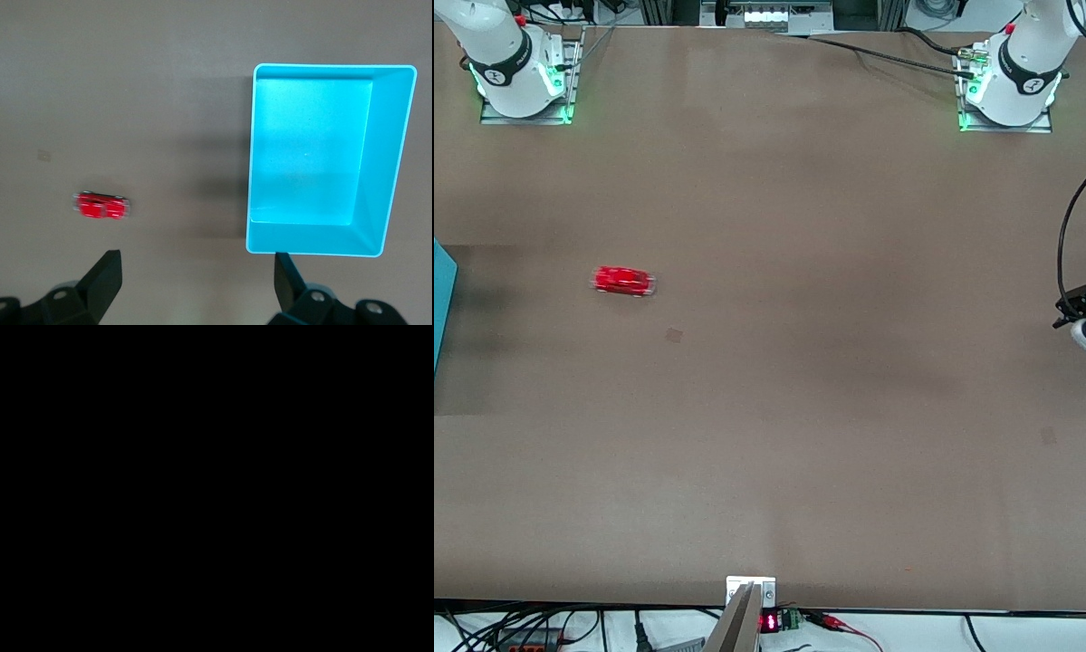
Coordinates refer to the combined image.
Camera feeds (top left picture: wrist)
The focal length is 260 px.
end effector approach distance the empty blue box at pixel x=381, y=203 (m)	0.278
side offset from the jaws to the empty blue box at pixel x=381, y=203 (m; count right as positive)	+0.297
